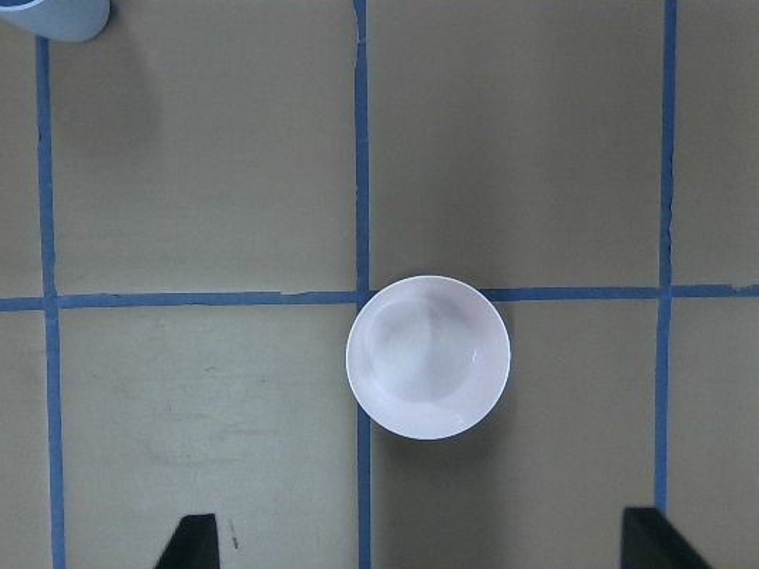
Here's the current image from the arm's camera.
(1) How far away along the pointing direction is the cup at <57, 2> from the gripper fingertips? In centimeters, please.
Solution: 27.4 centimeters more.
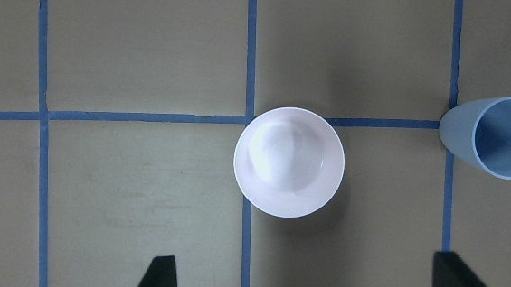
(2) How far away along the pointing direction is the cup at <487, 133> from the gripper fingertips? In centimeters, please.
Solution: 32.7 centimeters more.
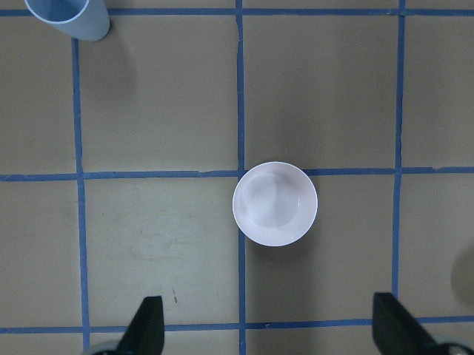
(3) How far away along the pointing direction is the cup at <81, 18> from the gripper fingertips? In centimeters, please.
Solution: 27.1 centimeters more.
